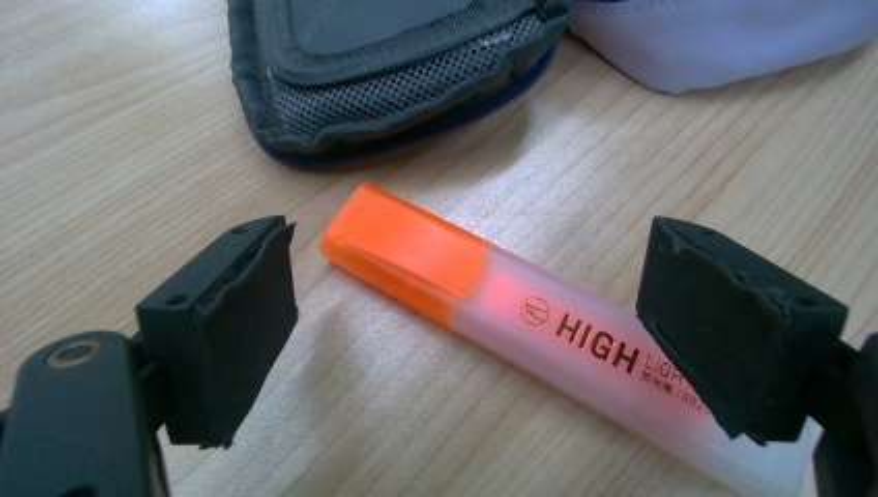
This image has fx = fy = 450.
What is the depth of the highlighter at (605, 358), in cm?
10.0
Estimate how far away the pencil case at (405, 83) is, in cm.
13.8
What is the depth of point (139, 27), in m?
0.17
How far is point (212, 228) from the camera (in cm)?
13.1
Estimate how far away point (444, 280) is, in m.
0.11
